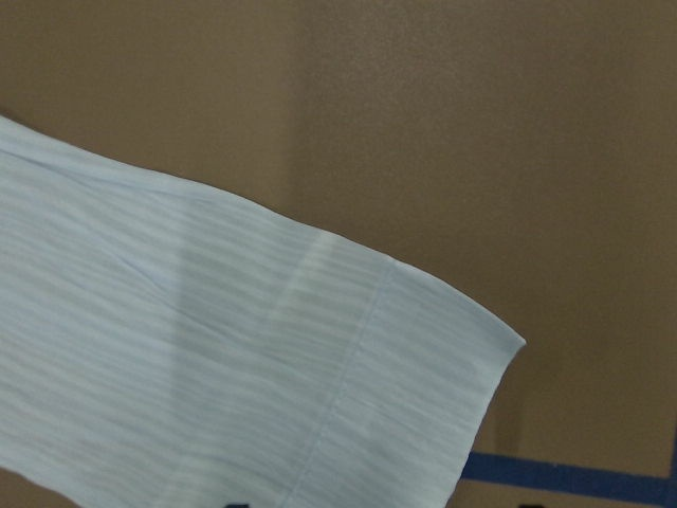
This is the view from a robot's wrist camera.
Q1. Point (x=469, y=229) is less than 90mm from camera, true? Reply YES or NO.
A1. NO

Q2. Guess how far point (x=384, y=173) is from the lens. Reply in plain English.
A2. Looks like 170mm.

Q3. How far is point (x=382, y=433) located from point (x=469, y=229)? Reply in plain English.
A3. They're about 76mm apart.

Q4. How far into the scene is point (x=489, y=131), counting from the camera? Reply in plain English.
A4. Close to 169mm.

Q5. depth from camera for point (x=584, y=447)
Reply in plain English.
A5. Estimated at 166mm.

